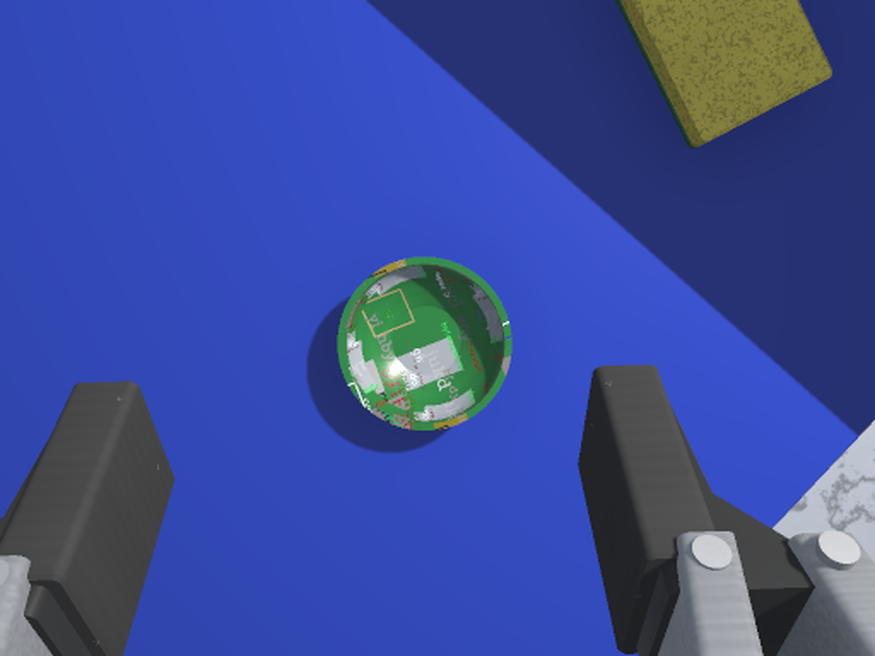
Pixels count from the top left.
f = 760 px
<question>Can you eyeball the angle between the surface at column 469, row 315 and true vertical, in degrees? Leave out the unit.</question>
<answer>57</answer>
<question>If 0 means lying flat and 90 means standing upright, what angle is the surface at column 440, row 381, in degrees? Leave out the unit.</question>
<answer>29</answer>
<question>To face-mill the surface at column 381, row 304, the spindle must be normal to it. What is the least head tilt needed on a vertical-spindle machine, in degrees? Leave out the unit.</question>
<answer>37</answer>
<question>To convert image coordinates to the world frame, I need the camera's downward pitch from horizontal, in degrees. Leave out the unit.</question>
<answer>86</answer>
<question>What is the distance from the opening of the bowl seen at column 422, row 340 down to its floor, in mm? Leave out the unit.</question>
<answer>23</answer>
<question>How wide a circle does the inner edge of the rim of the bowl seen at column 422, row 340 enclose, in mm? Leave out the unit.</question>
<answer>82</answer>
